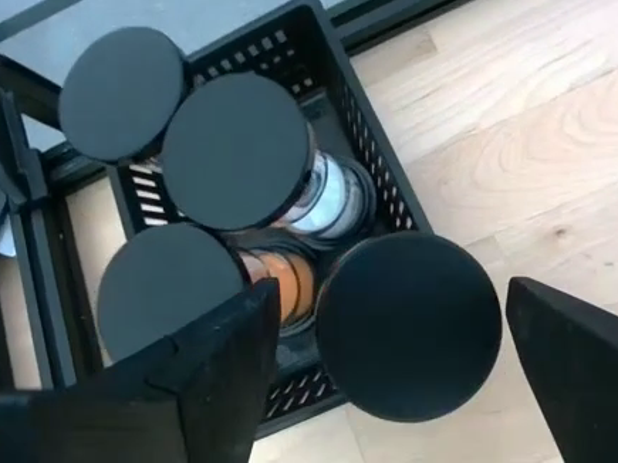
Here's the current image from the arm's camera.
In end-effector terms, how much left/right and up/down until the tool tip points at the black-capped round roll @ <125, 87>?
A: 3.3 inches to the left / 1.7 inches down
B: 3.3 inches to the left / 1.7 inches up
C: 3.3 inches to the right / 1.7 inches up
D: 3.3 inches to the right / 1.7 inches down
B
Give the up/down error between the gripper's forward axis and the black basket @ <286, 46>, measured in the wrist camera view.
A: 2.2 inches up
B: 2.2 inches down
A
In this wrist-cam shot, is the black basket @ <286, 46> on the left or the right side of the fingers?
A: right
B: left
B
In the direction the fingers point, how far is the black-capped round roll @ <125, 87> ahead of the jaws?
A: 2.3 inches
B: 4.4 inches
A
From the tips of the fingers, how far forward along the approach axis is the black basket @ <286, 46>?
A: 2.8 inches
B: 4.9 inches
C: 8.8 inches
D: 15.9 inches
B
